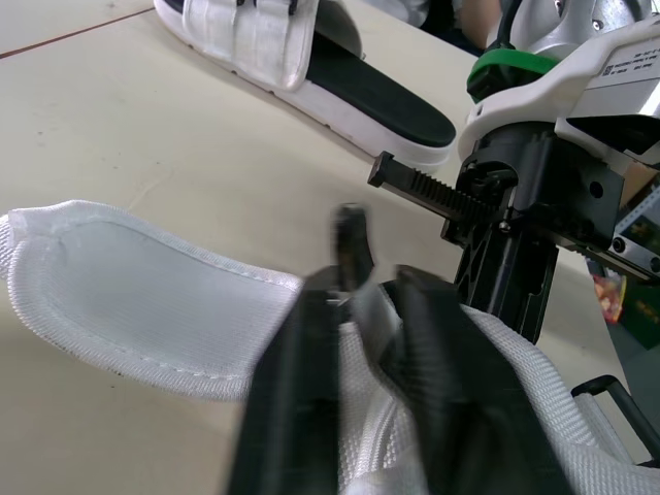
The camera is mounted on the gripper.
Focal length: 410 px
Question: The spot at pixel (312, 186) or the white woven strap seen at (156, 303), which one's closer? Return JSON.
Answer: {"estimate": "white woven strap seen at (156, 303)"}

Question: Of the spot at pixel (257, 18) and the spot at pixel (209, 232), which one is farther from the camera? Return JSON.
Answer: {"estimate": "spot at pixel (257, 18)"}

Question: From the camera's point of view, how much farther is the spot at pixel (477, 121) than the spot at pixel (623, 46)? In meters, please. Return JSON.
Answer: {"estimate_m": 0.045}

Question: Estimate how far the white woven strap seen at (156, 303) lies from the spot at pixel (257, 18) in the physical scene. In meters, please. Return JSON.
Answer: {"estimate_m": 0.240}

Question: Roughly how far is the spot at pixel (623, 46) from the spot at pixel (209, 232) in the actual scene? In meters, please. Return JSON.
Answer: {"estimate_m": 0.168}

